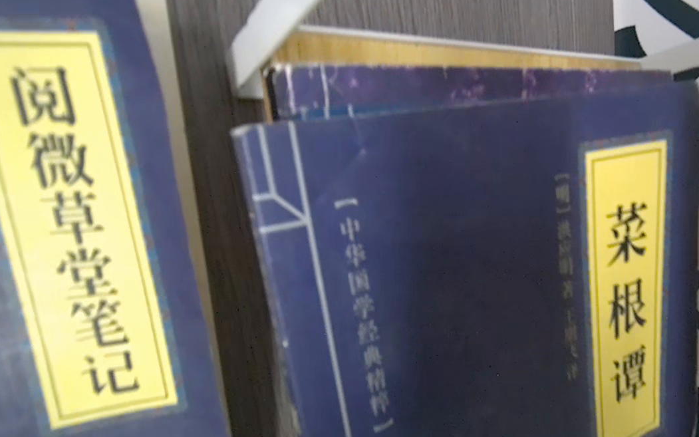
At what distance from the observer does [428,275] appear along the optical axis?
0.100 meters

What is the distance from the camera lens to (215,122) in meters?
0.166

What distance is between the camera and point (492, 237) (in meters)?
0.106

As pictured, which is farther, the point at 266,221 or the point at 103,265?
the point at 103,265

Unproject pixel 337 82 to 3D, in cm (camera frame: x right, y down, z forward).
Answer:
(-0.2, -3.0, 11.1)

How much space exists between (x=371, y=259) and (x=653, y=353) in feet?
0.347

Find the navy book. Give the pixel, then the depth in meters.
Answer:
(449, 304), 0.102 meters

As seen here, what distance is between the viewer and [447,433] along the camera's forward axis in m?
0.103

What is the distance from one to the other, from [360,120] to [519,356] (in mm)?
70

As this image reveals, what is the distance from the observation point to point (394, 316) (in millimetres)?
97

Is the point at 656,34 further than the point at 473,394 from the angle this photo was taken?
Yes

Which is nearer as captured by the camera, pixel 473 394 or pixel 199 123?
pixel 473 394

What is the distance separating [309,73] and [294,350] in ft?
0.193

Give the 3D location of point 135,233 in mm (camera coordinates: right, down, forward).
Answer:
(-52, 4, 127)

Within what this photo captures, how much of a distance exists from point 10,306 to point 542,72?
0.510ft

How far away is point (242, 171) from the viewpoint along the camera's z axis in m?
0.087

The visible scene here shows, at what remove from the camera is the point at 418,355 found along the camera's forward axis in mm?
100

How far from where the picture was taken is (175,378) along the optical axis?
136 mm
